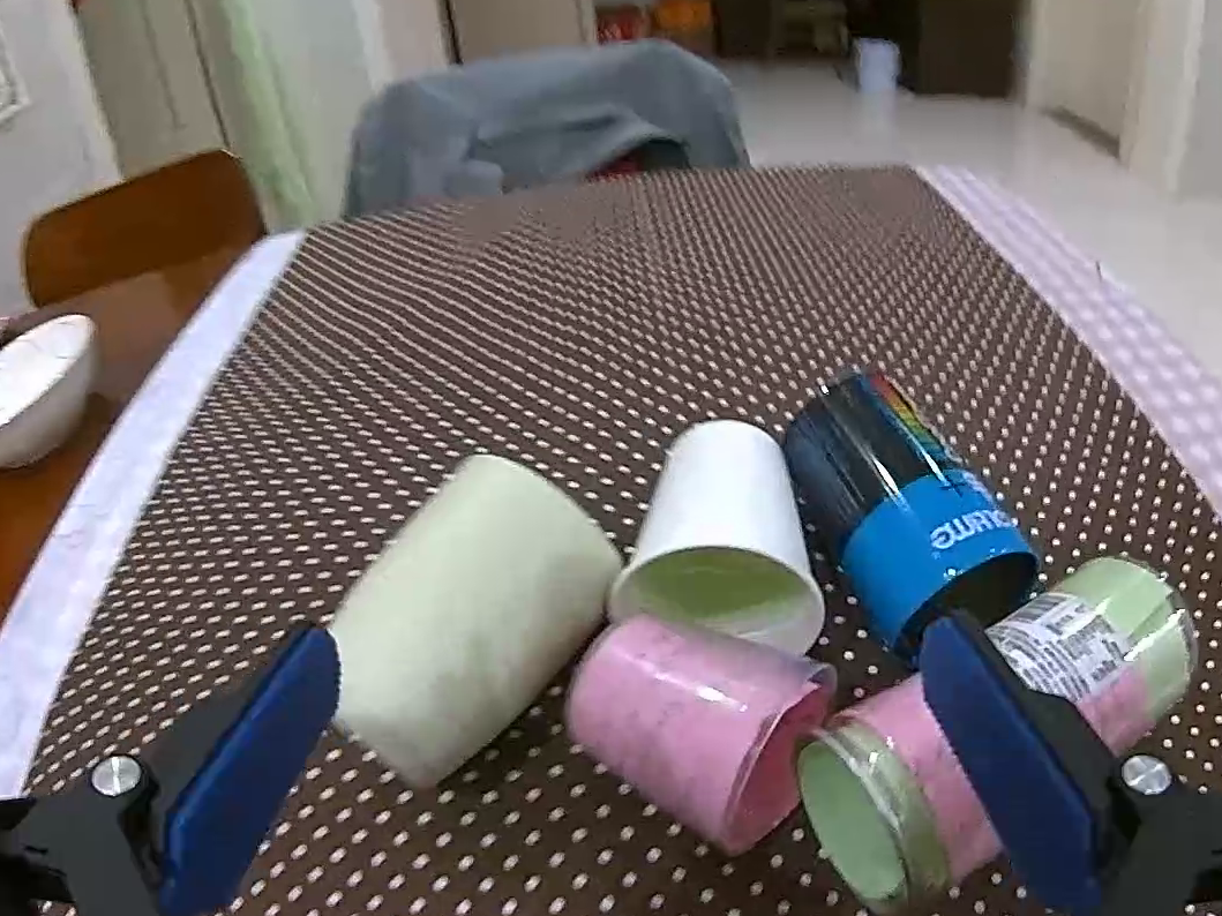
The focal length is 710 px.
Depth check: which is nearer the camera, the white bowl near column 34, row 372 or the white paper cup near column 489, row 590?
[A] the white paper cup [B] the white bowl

[A] the white paper cup

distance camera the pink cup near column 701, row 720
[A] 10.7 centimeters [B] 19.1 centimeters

[B] 19.1 centimeters

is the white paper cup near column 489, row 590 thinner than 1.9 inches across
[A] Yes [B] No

[B] No

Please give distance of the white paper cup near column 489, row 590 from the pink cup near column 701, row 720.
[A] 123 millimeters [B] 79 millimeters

[B] 79 millimeters

